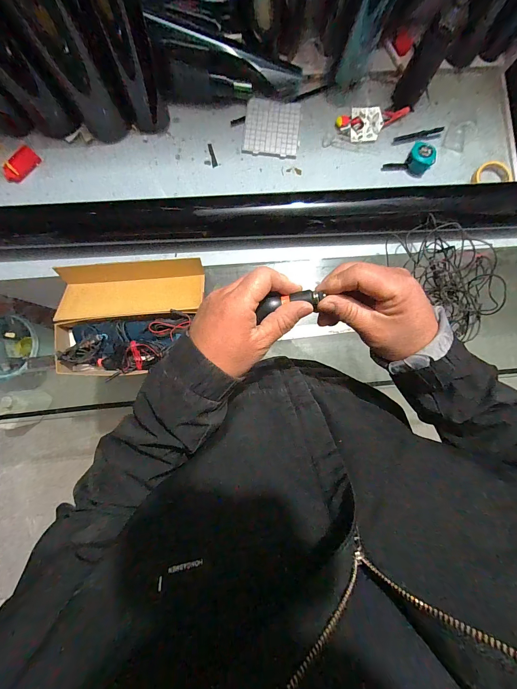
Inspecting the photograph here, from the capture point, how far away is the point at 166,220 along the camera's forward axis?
32.73 inches

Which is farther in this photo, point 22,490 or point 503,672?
point 22,490

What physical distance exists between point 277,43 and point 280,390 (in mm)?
960

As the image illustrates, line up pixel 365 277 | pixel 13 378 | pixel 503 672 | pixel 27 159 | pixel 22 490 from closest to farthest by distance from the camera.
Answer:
pixel 503 672
pixel 365 277
pixel 27 159
pixel 13 378
pixel 22 490

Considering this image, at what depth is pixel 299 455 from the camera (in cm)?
26.0

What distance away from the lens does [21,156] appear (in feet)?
2.529

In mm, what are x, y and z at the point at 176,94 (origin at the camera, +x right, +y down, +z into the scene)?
(-213, -652, 768)

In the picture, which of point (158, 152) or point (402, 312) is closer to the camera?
point (402, 312)

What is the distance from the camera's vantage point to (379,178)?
0.821 meters

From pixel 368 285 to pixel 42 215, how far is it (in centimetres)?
93.1

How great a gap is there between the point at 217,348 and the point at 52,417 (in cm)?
155.7

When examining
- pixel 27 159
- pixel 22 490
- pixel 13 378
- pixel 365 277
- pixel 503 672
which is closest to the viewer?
pixel 503 672

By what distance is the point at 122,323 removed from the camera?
28.02 inches

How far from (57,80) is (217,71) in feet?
1.219

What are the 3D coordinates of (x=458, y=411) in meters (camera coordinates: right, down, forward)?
(0.203, 0.068, 0.299)

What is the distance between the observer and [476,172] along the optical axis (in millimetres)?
796

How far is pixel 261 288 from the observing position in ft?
0.877

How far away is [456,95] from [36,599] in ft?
4.048

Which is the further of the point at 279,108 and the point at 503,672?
the point at 279,108

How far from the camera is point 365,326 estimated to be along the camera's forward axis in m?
0.287

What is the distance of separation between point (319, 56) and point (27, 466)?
200.6 cm

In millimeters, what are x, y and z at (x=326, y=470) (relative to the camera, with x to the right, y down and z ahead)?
(54, 101, 236)

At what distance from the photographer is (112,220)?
0.830 metres
